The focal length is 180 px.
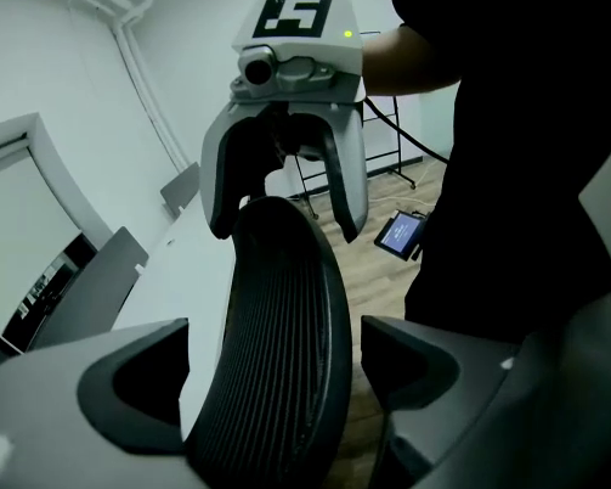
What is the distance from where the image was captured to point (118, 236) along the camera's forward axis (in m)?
0.65

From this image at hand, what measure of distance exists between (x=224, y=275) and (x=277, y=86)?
2.112 ft

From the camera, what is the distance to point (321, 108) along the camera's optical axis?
110mm

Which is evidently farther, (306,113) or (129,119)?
(129,119)

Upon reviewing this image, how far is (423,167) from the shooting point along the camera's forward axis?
226.9cm

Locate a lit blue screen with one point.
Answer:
(401, 234)

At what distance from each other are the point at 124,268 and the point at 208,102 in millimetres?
1780

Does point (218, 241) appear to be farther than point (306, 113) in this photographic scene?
Yes

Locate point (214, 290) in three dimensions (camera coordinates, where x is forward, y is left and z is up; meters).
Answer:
(0.590, 0.318, -0.167)

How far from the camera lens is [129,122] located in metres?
0.84

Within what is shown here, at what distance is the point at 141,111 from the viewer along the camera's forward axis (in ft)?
3.21

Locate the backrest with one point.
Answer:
(279, 337)

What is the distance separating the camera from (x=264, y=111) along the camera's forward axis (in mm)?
118

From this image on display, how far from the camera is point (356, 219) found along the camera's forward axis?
10.7 centimetres

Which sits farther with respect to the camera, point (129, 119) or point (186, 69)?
point (186, 69)

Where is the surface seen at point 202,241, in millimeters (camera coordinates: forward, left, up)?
(857, 534, 10)

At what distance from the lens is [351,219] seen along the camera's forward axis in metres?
0.11

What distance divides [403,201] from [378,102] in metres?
1.21

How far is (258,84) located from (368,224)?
1.83 metres
